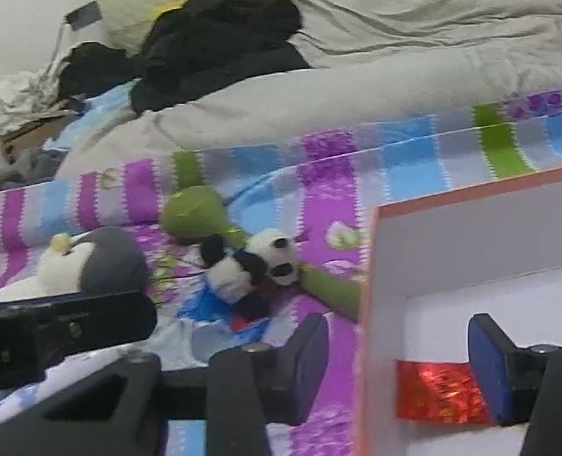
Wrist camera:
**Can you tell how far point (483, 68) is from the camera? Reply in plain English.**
Along the camera's viewing axis, point (483, 68) is 723 mm out.

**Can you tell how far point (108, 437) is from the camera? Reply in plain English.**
Along the camera's viewing axis, point (108, 437) is 73 mm out.

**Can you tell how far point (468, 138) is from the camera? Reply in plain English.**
Along the camera's viewing axis, point (468, 138) is 672 mm out.

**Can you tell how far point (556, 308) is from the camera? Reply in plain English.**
Along the camera's viewing axis, point (556, 308) is 426 mm out.

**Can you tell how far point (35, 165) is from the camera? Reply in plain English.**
Along the camera's viewing axis, point (35, 165) is 1187 mm out.

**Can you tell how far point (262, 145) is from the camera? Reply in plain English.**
Along the camera's viewing axis, point (262, 145) is 797 mm out.

